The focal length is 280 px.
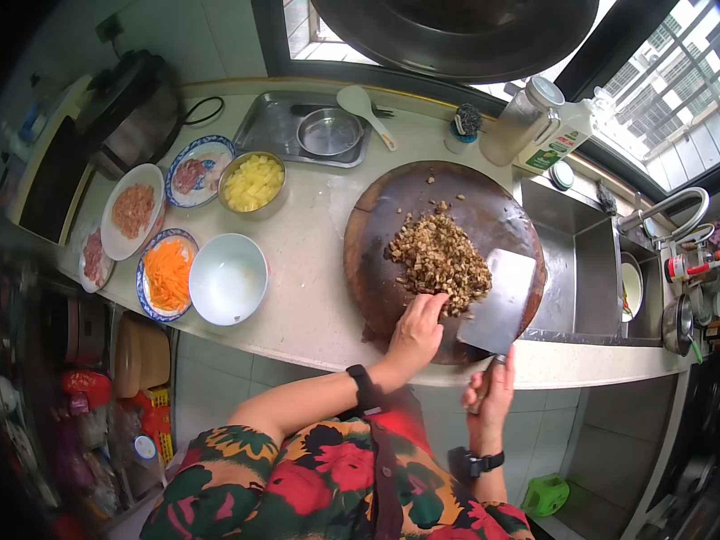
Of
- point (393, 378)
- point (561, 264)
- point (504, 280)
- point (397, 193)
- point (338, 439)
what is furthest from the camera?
point (561, 264)

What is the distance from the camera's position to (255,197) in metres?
0.474

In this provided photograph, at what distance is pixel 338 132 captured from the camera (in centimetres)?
55.4

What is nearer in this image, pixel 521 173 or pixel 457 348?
pixel 457 348

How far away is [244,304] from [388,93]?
0.547 meters

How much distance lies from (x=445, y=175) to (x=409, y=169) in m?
0.072

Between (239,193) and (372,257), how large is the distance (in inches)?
10.97

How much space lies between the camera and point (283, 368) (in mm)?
1287

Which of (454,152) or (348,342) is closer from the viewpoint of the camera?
(348,342)

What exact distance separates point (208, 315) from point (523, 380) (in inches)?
23.68

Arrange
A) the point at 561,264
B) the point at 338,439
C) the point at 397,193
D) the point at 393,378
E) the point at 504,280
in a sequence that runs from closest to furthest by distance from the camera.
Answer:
the point at 338,439 → the point at 393,378 → the point at 504,280 → the point at 397,193 → the point at 561,264

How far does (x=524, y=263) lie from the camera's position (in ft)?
1.411

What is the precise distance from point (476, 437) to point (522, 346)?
0.226 metres

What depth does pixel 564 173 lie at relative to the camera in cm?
55.0

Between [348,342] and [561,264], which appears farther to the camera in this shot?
[561,264]

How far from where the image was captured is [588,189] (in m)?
0.568

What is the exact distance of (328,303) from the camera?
0.482m

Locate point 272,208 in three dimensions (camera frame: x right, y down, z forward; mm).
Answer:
(-171, -118, 507)

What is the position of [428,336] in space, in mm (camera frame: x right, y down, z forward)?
(92, 91, 361)

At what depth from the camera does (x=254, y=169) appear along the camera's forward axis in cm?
48.6

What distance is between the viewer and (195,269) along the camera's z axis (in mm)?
415

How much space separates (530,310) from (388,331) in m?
0.273

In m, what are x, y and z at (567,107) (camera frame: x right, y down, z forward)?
(0.391, -0.318, 0.350)
